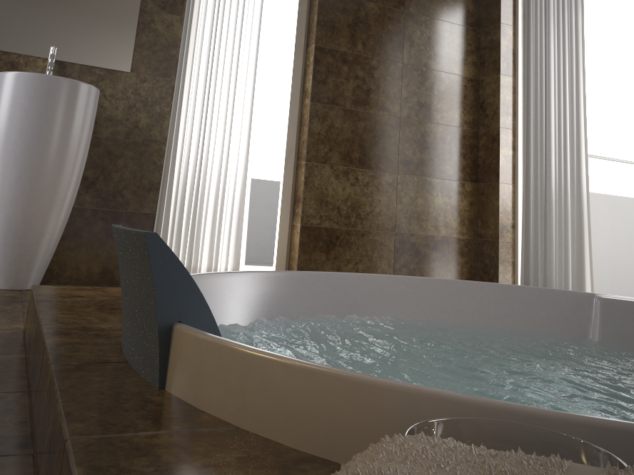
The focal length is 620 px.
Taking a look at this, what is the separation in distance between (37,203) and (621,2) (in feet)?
12.3

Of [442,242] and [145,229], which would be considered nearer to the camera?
[145,229]

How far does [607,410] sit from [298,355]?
59 centimetres

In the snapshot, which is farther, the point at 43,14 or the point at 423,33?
the point at 423,33

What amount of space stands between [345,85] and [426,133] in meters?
0.65

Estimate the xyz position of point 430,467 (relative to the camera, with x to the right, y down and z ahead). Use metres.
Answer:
(0.06, 0.13, 0.39)

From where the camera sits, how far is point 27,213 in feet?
8.56

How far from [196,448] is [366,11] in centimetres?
345

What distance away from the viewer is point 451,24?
4.01 meters

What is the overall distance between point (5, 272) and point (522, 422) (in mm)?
2507

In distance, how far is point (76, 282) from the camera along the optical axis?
3098 mm

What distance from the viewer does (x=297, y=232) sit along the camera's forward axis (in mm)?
3627

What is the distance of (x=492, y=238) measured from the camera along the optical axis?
403 centimetres

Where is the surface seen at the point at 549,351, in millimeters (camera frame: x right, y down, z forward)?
(630, 296, 1806)

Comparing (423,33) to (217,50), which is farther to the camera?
(423,33)

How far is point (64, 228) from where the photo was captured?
3.05 m

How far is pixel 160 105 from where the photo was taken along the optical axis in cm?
320

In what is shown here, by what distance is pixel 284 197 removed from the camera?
366 cm

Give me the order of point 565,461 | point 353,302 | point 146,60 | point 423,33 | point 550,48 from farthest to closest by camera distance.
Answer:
point 423,33, point 550,48, point 146,60, point 353,302, point 565,461

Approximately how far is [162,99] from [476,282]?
6.15ft

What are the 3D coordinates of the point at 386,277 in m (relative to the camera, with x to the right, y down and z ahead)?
(0.24, 0.13, 2.26)

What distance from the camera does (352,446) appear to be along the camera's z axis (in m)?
0.70

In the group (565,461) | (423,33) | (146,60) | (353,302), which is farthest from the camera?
(423,33)
